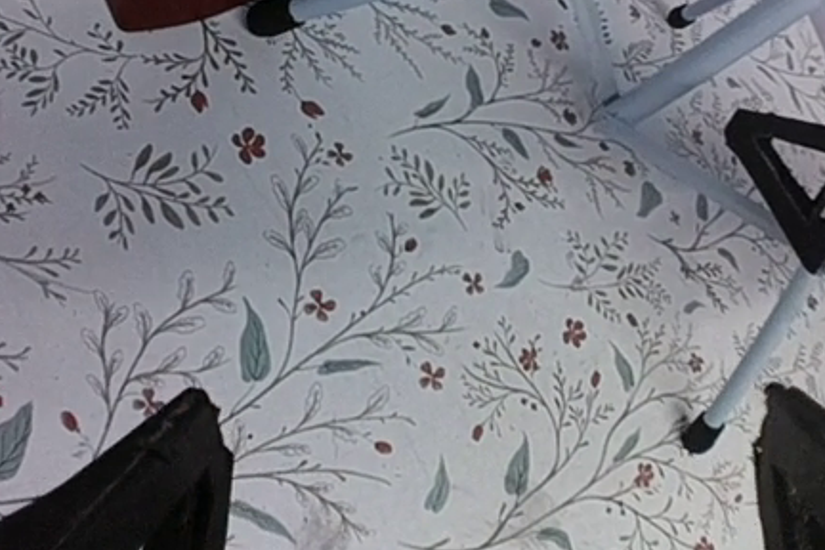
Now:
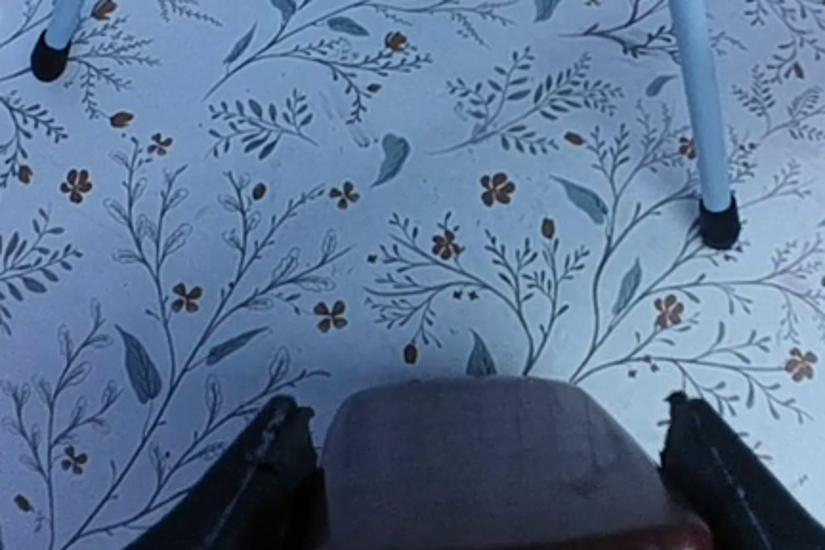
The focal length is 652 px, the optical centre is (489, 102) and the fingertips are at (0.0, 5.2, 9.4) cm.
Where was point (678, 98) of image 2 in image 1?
[701, 323]
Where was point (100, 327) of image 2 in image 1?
[227, 292]
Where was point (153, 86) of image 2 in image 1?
[349, 97]
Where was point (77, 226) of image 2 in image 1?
[237, 184]
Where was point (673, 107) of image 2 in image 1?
[695, 328]
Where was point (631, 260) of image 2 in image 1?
[635, 427]
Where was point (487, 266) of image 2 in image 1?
[550, 389]
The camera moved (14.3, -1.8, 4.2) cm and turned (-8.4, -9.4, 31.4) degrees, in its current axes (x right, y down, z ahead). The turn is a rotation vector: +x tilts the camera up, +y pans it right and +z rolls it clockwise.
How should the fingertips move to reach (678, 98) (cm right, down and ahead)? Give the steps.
Match in image 1: (701, 323)
Lens distortion: too large to triangulate
Estimated depth ≈ 33.8 cm
Right of the camera ≈ 10.1 cm
Down from the camera ≈ -0.2 cm
Offset = (right, down, depth) - fingertips = (10.1, -0.2, 33.8) - (0.0, 5.2, 9.4) = (10.1, -5.4, 24.4) cm
If I closed now, would that point be between the fingertips? no
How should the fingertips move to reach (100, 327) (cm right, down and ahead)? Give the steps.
Match in image 1: (227, 292)
Lens distortion: too large to triangulate
Estimated depth ≈ 23.0 cm
Right of the camera ≈ -16.4 cm
Down from the camera ≈ 9.5 cm
Offset = (right, down, depth) - fingertips = (-16.4, 9.5, 23.0) - (0.0, 5.2, 9.4) = (-16.4, 4.3, 13.6) cm
If I closed now, would that point be between the fingertips? no
